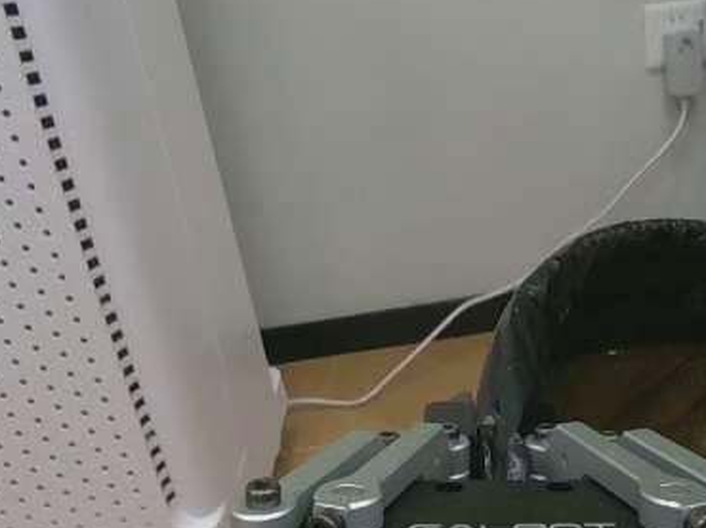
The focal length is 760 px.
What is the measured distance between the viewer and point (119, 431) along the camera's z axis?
581 millimetres

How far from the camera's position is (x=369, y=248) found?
1100mm

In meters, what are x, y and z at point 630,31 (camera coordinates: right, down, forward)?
(0.371, -0.311, 0.958)

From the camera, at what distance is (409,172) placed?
3.456 ft

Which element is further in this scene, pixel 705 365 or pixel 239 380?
pixel 239 380

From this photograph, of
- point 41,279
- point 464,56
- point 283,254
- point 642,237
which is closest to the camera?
point 642,237

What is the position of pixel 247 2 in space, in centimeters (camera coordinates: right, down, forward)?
(-13.5, -33.8, 98.7)

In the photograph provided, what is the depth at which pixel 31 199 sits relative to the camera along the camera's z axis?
20.49 inches

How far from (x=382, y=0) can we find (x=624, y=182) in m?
0.421

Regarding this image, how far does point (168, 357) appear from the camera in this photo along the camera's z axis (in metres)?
0.584

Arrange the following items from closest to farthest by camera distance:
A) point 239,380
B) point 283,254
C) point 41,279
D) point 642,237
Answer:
point 642,237 → point 41,279 → point 239,380 → point 283,254

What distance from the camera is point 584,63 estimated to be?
978 millimetres

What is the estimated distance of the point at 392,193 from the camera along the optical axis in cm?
106.6

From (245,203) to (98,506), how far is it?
1.823 feet

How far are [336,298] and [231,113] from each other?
30.6 centimetres

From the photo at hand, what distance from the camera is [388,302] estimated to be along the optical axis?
112.9cm

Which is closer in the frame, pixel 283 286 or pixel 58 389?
pixel 58 389

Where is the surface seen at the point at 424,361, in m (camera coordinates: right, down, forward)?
(0.105, 0.141, 1.080)

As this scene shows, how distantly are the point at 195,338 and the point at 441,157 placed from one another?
52.1cm

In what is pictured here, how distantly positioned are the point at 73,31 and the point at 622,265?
40.3cm

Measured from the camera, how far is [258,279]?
3.689 ft

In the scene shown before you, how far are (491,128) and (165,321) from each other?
595 mm

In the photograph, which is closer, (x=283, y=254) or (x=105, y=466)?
(x=105, y=466)
